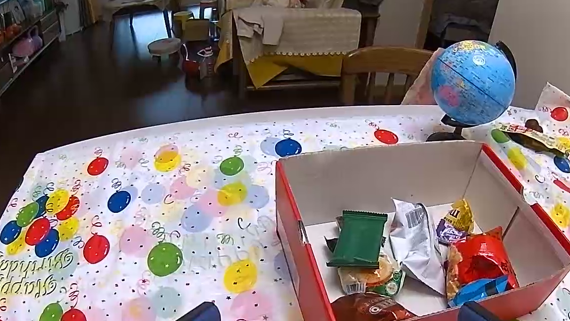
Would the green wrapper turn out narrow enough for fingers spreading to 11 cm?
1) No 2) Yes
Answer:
2
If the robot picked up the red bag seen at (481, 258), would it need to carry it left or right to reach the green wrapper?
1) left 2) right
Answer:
1
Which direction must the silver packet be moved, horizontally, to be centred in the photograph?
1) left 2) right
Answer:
1
